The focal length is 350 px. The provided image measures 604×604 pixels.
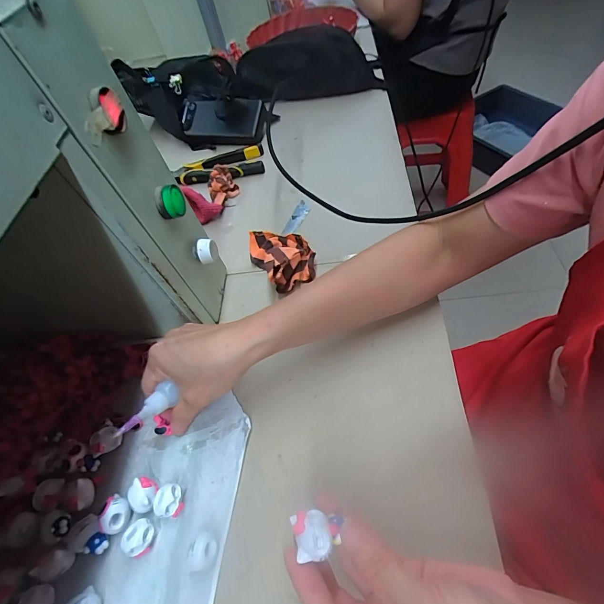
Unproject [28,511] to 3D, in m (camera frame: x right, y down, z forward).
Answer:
(-0.231, 0.178, 0.294)

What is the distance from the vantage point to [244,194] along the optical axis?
1.843ft

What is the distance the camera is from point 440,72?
95.8 centimetres

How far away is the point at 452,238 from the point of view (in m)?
0.31

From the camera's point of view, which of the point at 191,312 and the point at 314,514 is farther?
the point at 191,312

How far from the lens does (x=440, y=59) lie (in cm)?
93.2

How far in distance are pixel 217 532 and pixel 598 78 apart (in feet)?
1.36

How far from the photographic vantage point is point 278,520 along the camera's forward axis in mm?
280

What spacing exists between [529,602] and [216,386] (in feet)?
0.79

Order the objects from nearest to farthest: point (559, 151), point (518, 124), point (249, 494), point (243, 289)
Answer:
1. point (559, 151)
2. point (249, 494)
3. point (243, 289)
4. point (518, 124)

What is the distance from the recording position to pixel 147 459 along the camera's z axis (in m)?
0.32

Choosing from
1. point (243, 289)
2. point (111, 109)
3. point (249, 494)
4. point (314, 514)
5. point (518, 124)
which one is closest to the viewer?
point (314, 514)

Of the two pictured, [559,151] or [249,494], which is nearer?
[559,151]

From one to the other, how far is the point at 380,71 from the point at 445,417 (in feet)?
2.33

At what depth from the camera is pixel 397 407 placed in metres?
0.32

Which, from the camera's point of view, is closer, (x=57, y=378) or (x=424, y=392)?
(x=424, y=392)

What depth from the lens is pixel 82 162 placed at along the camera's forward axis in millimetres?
240

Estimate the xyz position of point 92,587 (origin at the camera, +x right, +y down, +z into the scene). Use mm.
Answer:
(-159, 217, 259)

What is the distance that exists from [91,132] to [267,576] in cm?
34.2

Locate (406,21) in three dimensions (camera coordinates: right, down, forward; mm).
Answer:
(255, -679, 895)

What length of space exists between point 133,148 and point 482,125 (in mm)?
1932

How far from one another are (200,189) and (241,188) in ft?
0.24

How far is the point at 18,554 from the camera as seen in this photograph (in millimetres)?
291
